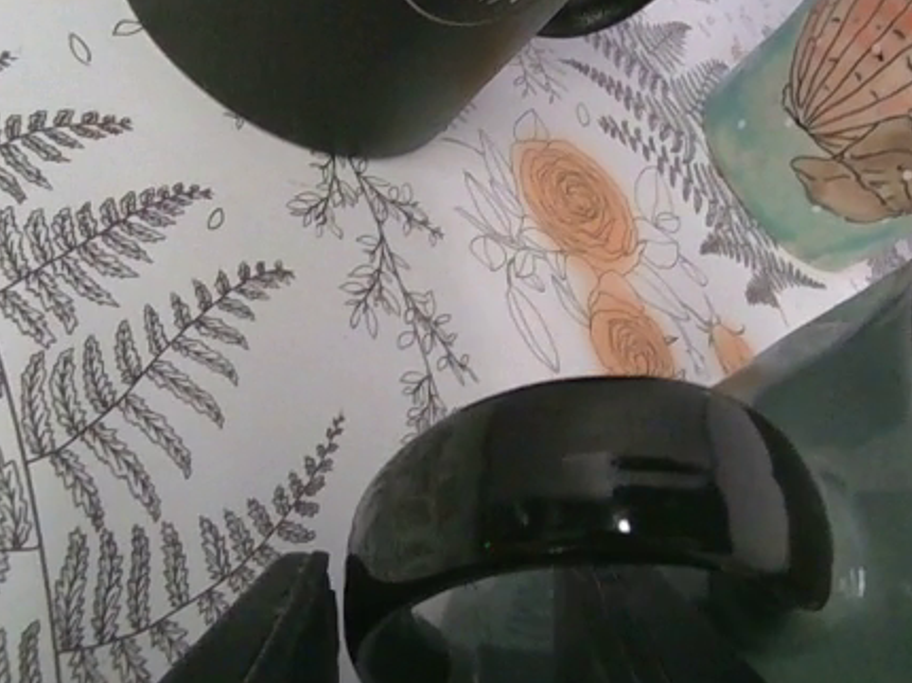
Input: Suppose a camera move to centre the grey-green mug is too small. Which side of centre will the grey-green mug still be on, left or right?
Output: Right
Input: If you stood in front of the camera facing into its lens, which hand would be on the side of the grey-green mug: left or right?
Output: Left
